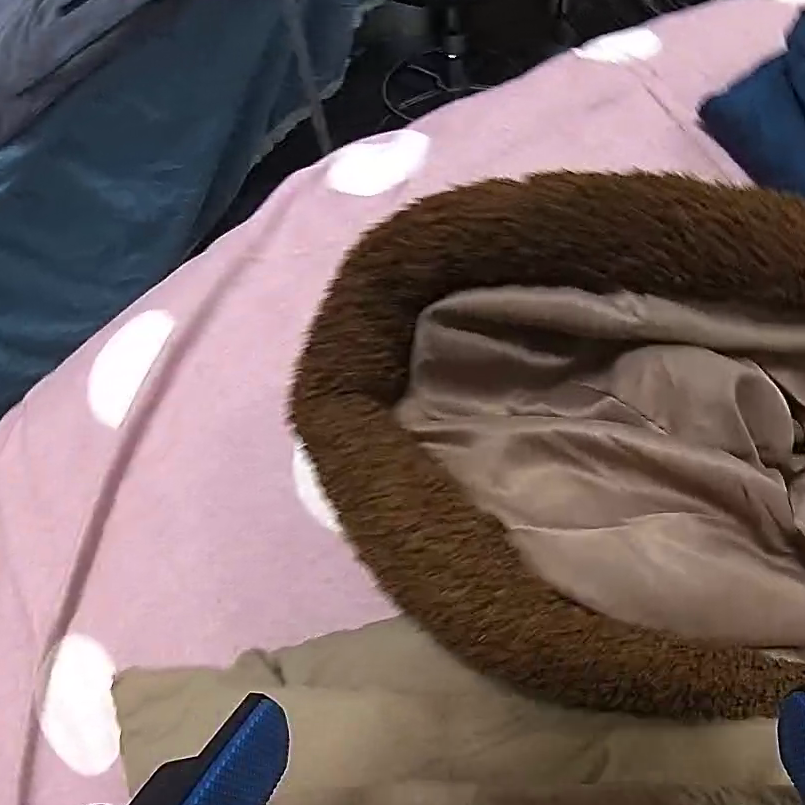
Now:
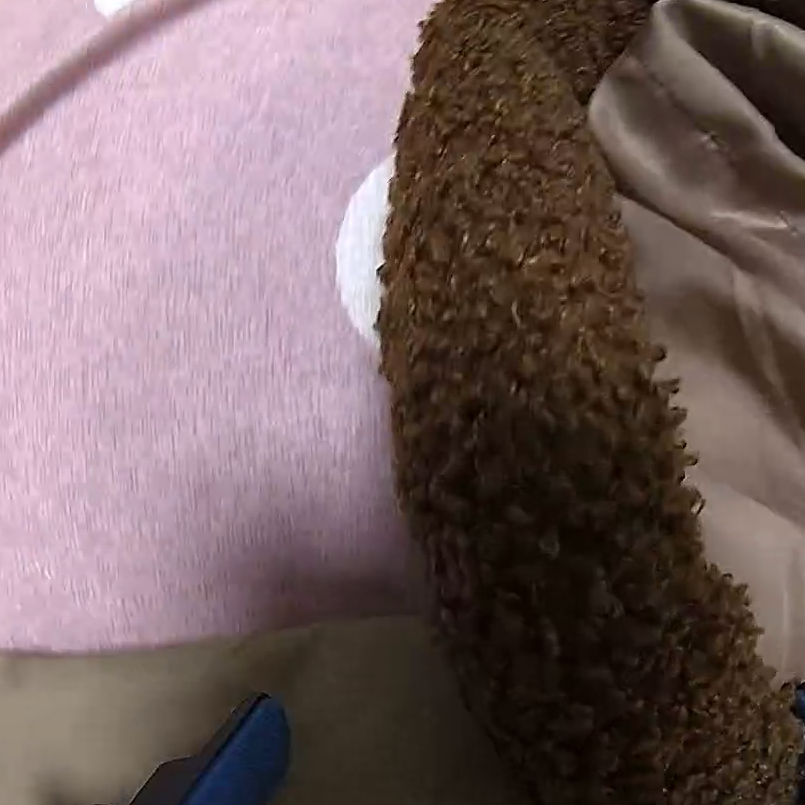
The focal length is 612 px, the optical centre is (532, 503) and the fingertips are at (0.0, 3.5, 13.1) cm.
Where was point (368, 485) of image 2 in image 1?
[366, 598]
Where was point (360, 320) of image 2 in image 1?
[327, 523]
